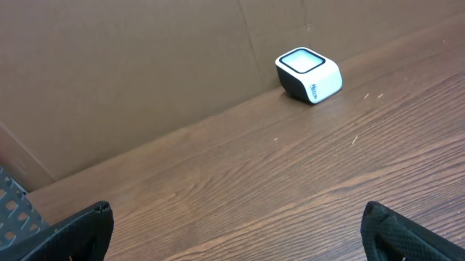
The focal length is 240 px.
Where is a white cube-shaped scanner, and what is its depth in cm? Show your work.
Location: (309, 73)
Edge pixels: (283, 87), (333, 62)
Apparent size = sqrt((333 - 283)^2 + (87 - 62)^2) = 56 px
Physical size ≈ 11.6 cm
Depth = focal length * physical size / apparent size = 240 * 11.6 / 56 = 49.7 cm
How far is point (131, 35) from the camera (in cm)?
54.0
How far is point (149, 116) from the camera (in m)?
0.636
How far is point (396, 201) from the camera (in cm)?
25.5
